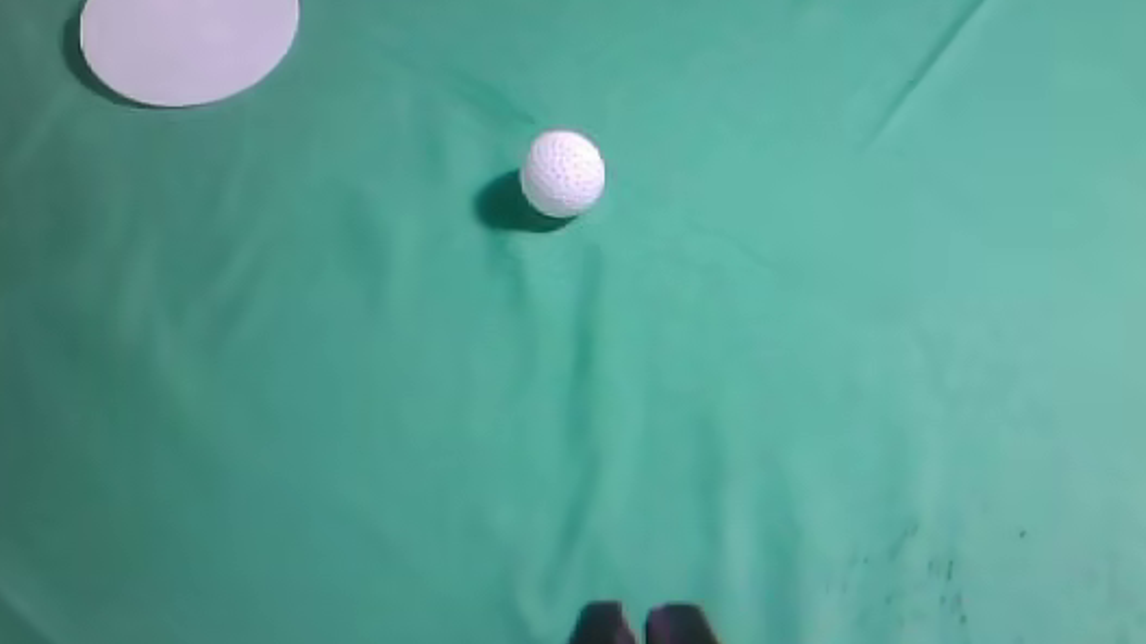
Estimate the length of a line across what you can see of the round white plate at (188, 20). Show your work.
Actual span ≈ 12.4 cm
Opposite edges: (81, 20), (296, 20)
Span in the image = 296 - 81 = 215 px
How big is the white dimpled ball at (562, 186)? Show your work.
Actual span ≈ 3.9 cm
Opposite edges: (562, 131), (562, 216)
Span in the image = 216 - 131 = 85 px
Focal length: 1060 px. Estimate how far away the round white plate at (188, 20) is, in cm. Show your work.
Distance = focal length · actual span / span in the image = 1060 · 12.4 / 215 = 61.1 cm
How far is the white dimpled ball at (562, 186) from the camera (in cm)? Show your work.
Distance = focal length · actual span / span in the image = 1060 · 3.9 / 85 = 48.6 cm
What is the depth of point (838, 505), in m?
0.436
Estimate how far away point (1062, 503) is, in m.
0.429
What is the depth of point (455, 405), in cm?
47.4
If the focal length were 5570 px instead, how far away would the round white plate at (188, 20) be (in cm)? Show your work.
Distance = focal length · actual span / span in the image = 5570 · 12.4 / 215 = 321.2 cm
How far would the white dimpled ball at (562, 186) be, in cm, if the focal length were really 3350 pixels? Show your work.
Distance = focal length · actual span / span in the image = 3350 · 3.9 / 85 = 153.7 cm
